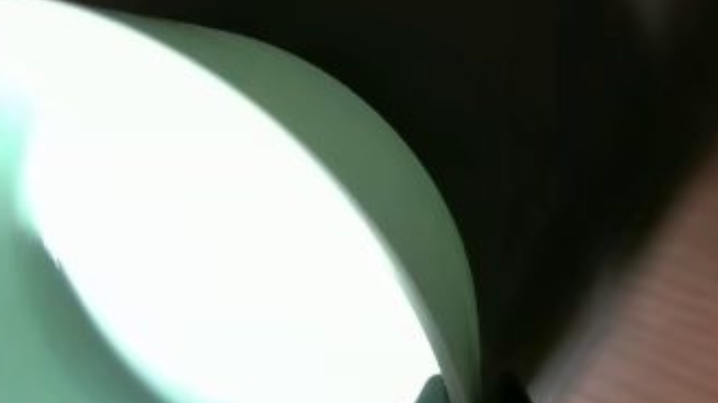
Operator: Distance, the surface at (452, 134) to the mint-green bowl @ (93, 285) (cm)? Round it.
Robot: 8 cm
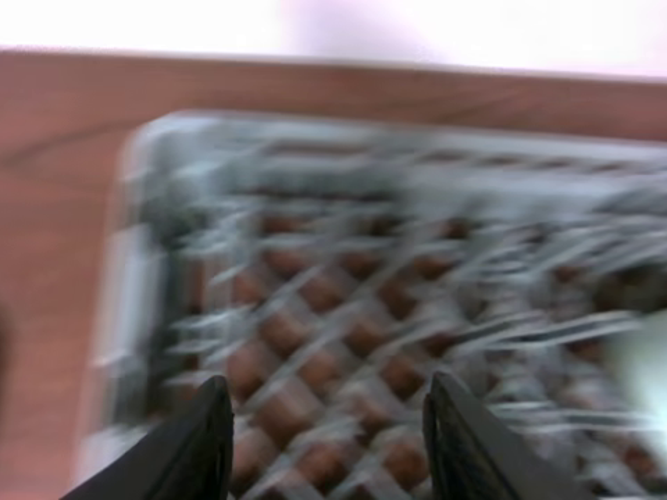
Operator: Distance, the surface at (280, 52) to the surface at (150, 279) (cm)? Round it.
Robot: 24 cm
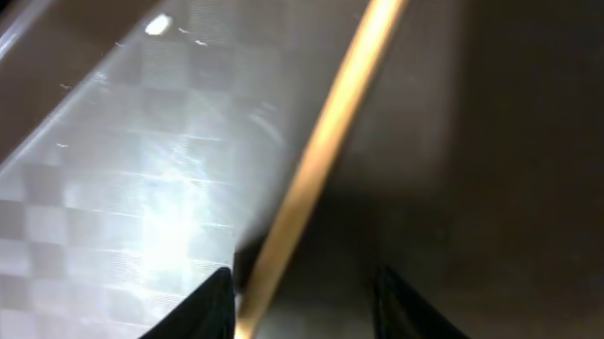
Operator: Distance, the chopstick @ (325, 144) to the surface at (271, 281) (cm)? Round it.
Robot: 4 cm
